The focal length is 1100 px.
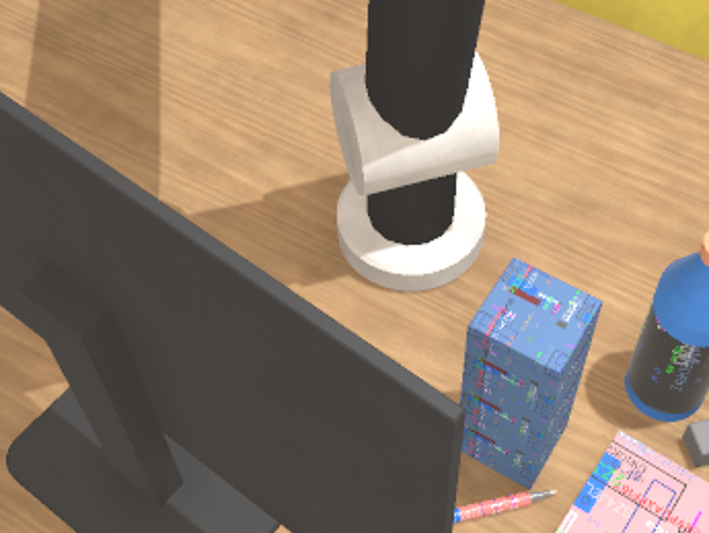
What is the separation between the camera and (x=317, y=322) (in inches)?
18.93

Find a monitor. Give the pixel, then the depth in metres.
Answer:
(132, 328), 0.679 metres

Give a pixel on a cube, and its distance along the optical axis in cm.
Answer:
(707, 441), 88.0 cm

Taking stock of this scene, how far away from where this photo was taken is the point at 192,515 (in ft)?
2.899

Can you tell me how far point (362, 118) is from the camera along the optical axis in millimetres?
847

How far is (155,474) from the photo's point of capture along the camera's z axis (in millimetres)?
847

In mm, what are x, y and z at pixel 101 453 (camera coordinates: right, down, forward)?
(-205, 152, 916)

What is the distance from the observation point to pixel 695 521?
0.862 metres

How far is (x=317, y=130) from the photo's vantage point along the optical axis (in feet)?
3.643

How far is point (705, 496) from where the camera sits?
873 mm

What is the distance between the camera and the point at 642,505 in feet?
2.859
